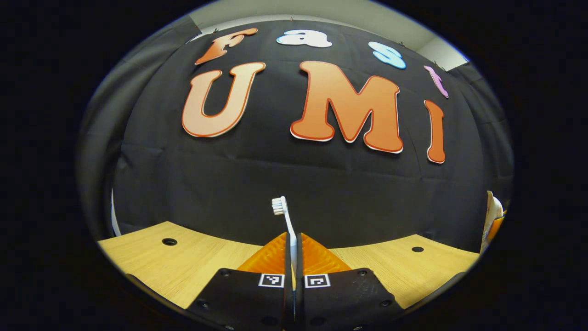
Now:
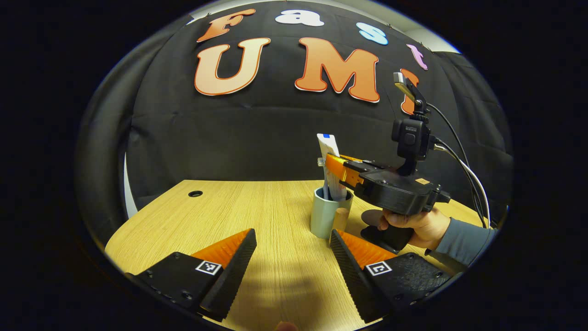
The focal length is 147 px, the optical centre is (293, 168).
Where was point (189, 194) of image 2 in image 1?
[163, 240]
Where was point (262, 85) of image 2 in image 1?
[250, 128]
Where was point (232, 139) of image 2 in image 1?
[213, 193]
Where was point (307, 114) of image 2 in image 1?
[305, 172]
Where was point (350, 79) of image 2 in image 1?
[365, 120]
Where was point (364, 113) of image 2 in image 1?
[383, 170]
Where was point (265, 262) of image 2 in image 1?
out of view
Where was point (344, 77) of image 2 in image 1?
[358, 118]
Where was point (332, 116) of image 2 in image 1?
[340, 176]
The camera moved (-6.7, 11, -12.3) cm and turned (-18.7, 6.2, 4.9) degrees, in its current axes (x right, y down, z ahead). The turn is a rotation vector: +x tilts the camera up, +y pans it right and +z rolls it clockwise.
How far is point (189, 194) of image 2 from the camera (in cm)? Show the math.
Match in image 1: (163, 240)
Lens distortion: too large to triangulate
Depth: about 44.4 cm
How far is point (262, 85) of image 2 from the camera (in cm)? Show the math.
Match in image 1: (250, 128)
Lens distortion: too large to triangulate
Depth: about 45.1 cm
